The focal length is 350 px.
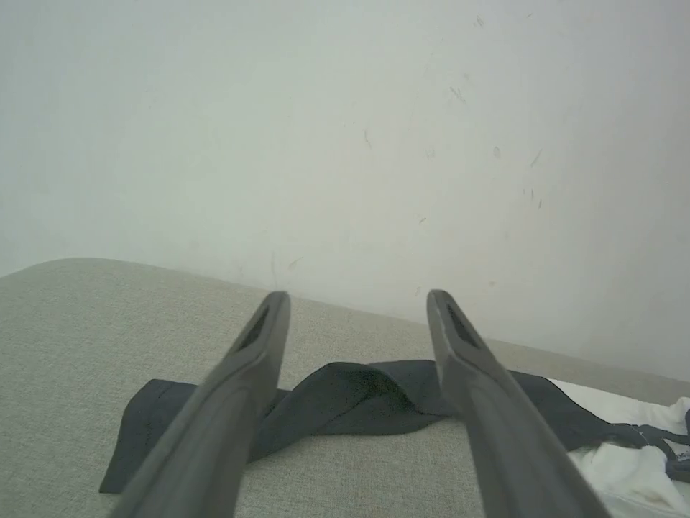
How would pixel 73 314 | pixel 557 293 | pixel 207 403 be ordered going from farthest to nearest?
pixel 557 293
pixel 73 314
pixel 207 403

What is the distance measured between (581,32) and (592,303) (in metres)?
0.44

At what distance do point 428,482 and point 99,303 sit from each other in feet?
1.22

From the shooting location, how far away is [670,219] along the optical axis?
537 millimetres

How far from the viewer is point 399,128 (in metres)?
0.54

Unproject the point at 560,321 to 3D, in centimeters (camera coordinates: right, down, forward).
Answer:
(39.7, 11.6, 62.7)

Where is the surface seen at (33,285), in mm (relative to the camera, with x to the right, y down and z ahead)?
(-353, 31, 416)

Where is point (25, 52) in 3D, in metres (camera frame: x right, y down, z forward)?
(-0.494, -0.319, 0.545)

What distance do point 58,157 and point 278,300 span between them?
706 millimetres

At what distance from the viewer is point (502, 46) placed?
47.9cm

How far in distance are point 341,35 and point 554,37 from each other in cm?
30.5

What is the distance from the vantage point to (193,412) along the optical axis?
0.07m

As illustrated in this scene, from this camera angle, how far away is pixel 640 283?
584 mm

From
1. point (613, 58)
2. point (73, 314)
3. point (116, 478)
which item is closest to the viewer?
point (116, 478)

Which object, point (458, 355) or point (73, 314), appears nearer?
point (458, 355)

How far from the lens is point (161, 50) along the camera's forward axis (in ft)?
1.73

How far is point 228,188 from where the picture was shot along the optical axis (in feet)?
1.96

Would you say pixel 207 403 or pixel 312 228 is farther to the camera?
pixel 312 228

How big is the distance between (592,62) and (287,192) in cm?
50.0

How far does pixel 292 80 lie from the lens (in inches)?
20.74

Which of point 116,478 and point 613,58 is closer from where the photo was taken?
point 116,478

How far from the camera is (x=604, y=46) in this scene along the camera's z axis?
0.46 meters

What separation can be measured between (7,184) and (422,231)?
0.73 m
